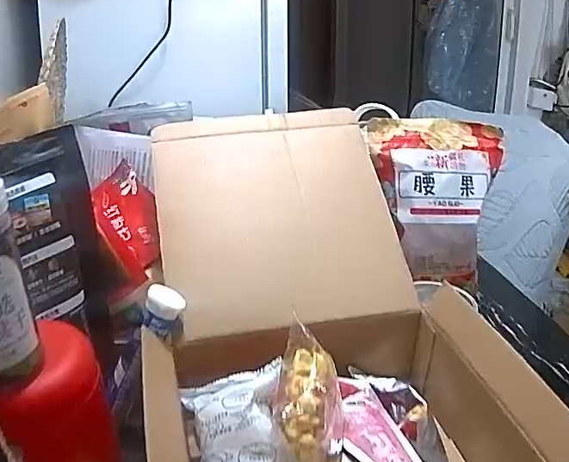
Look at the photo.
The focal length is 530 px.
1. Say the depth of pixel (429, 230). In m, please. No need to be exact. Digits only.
0.60
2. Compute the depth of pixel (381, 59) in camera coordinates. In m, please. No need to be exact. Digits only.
3.44
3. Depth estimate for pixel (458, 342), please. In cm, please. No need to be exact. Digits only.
43
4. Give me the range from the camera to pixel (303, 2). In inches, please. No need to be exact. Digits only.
146
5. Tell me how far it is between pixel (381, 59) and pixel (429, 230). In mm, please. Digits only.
3105
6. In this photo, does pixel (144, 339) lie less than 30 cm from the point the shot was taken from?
no
